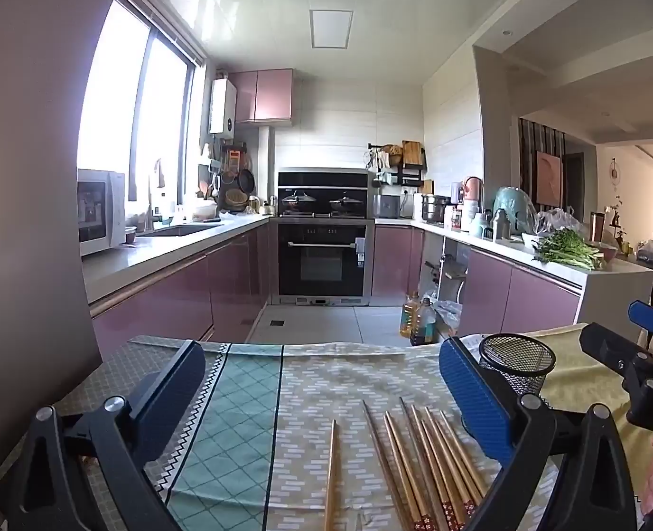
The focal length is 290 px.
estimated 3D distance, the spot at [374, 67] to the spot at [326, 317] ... 2.33 meters.
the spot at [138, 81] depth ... 1.24 meters.
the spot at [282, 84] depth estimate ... 2.38 meters.
